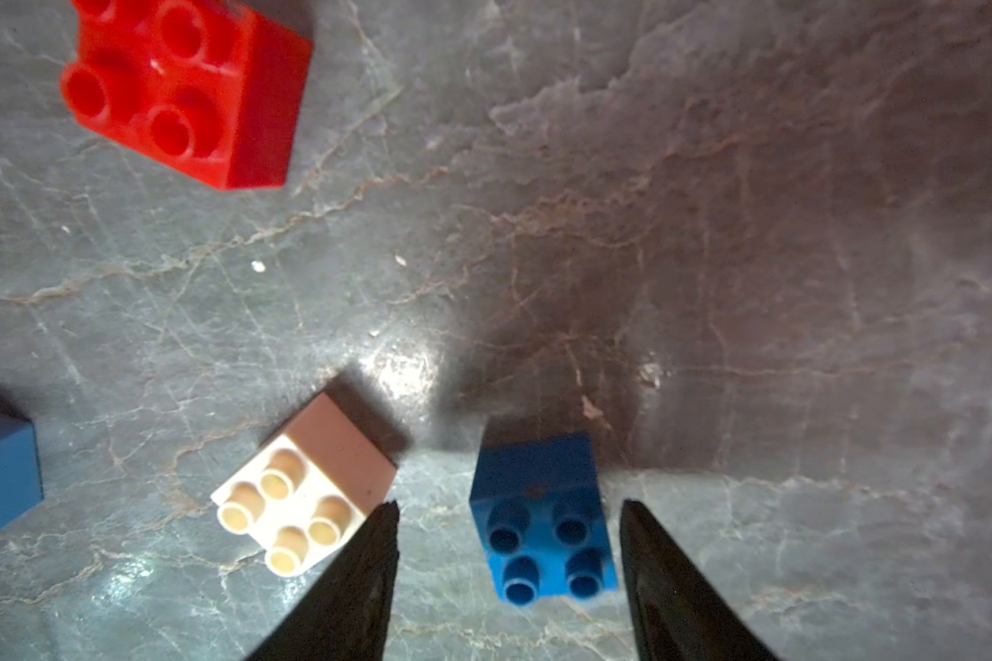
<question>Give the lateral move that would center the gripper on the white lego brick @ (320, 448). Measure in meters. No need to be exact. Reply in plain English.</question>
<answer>The off-center distance of the white lego brick @ (320, 448) from the gripper centerline is 0.05m left.</answer>
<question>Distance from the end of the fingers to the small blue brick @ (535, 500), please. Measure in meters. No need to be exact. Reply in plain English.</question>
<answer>From the fingertips, the distance to the small blue brick @ (535, 500) comes to 0.01m.</answer>
